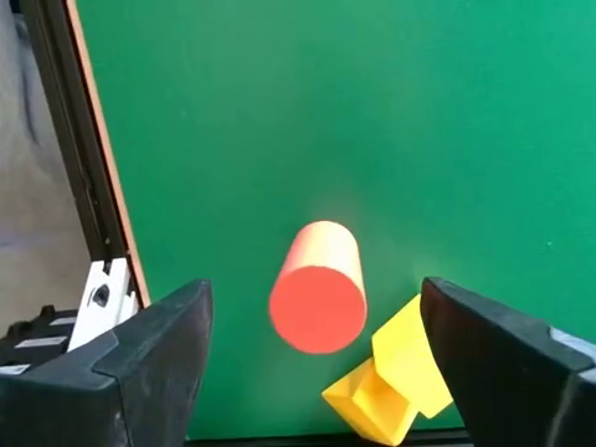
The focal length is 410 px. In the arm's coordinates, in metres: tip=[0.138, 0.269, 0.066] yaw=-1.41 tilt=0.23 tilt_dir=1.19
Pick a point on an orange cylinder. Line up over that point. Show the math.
Orange cylinder: at (316, 299)
Going straight down, the gripper lands at: (329, 276)
Offset right in the image ≈ -0.004 m
Offset up in the image ≈ -0.007 m
Image right, in the arm's axes = (cos(yaw), sin(yaw)) = (cos(-1.41), sin(-1.41)) = (0.160, -0.987)
Image up, in the arm's axes = (-sin(yaw), cos(yaw)) = (0.987, 0.160)
Move = offset right × image right + offset up × image up = -0.004 × (0.160, -0.987) + (-0.007) × (0.987, 0.160) = (-0.008, 0.003) m
Target = tip + move = (0.138, 0.269) + (-0.008, 0.003) = (0.130, 0.272) m
Distance to move = √((-0.008)² + 0.003²) = 0.009 m
Lined up before the move (within 0.02 m)? 0.009 < 0.02, so yes
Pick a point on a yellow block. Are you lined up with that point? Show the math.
Yellow block: at (390, 370)
Going straight down, the gripper lands at: (329, 276)
Offset right in the image ≈ 0.022 m
Offset up in the image ≈ -0.048 m
Image right, in the arm's axes = (cos(yaw), sin(yaw)) = (cos(-1.41), sin(-1.41)) = (0.160, -0.987)
Image up, in the arm's axes = (-sin(yaw), cos(yaw)) = (0.987, 0.160)
Move = offset right × image right + offset up × image up = 0.022 × (0.160, -0.987) + (-0.048) × (0.987, 0.160) = (-0.044, -0.029) m
Target = tip + move = (0.138, 0.269) + (-0.044, -0.029) = (0.094, 0.240) m
Distance to move = √((-0.044)² + (-0.029)²) = 0.053 m
Lined up (within 0.02 m)? 0.053 ≥ 0.02, so no
